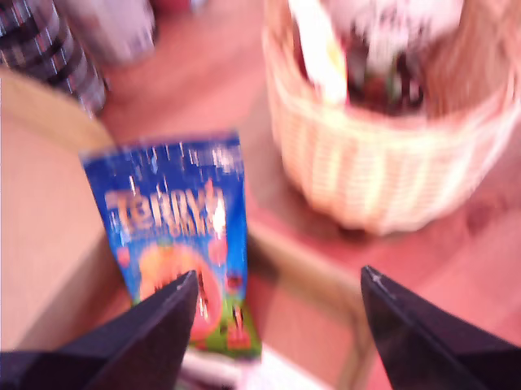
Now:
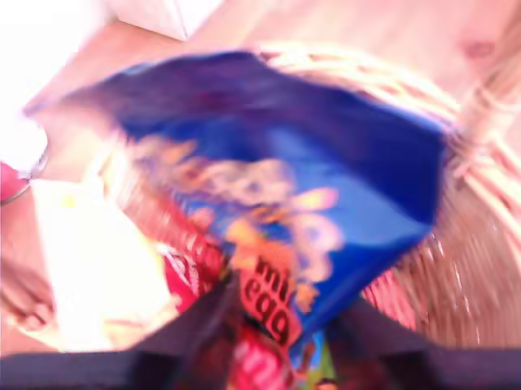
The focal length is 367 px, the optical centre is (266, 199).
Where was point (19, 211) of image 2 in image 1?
[187, 67]
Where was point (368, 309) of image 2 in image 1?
on the gripper
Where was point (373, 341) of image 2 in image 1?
on the gripper
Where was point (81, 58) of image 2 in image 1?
out of view
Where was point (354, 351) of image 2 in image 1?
on the gripper
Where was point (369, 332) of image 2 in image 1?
on the gripper
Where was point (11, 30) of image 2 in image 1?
out of view
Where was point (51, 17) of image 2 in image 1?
out of view
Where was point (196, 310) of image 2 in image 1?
on the gripper
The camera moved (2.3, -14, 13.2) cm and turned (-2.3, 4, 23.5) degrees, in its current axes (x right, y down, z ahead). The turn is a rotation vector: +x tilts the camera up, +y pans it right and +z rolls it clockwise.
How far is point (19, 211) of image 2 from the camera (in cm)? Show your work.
Match in image 1: (187, 67)
Lens distortion: small
With the camera's turn undone = (187, 67) rotated by (2.3, -4, -23.5) degrees = (108, 97)
Parallax in y = 97 − 211 = -114 px
Pixels from centre = 97 − 199 = -102 px
Depth = (focal length × move down − pixels from centre × move ahead) ÷ parallax = (367 × (-14) − (-102) × 13.2) ÷ (-114) = (-5138 − (-1346.4)) ÷ (-114) = -3791.6 ÷ (-114) = 33.3 cm
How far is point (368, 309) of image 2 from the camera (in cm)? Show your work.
Match in image 1: it moves with the camera, so can't triangulate
Depth ≈ 9.7 cm
